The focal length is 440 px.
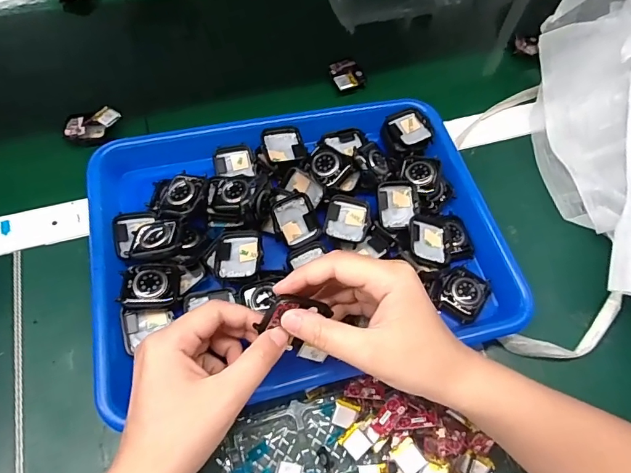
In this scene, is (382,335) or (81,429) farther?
(81,429)

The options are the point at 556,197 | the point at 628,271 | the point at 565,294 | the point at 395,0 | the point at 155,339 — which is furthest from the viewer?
the point at 395,0

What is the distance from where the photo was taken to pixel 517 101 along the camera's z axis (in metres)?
0.493

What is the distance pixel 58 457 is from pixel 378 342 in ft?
0.809

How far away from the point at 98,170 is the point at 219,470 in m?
0.254

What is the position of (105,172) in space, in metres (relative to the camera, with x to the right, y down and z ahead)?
(-0.178, -0.055, 0.374)

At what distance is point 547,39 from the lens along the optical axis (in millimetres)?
460

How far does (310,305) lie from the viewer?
11.06 inches

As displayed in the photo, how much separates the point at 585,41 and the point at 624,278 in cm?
24.4

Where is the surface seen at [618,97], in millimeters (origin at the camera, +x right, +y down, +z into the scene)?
(276, -127, 401)

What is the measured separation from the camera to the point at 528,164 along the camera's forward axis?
1.518 ft

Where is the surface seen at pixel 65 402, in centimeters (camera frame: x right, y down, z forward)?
(-18.9, 12.6, 33.4)

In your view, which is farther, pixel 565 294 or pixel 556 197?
pixel 556 197

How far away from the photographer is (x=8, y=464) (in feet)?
1.001

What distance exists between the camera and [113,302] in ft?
1.068

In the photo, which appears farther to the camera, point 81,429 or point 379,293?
point 81,429

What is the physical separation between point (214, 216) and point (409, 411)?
0.702ft

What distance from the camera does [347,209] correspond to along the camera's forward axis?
385mm

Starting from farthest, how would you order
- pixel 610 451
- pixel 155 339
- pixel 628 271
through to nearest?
pixel 628 271, pixel 610 451, pixel 155 339

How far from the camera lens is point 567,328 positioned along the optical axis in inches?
15.01

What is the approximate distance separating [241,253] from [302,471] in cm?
16.5

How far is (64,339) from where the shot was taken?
352 mm

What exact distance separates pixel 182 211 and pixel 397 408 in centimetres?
22.1
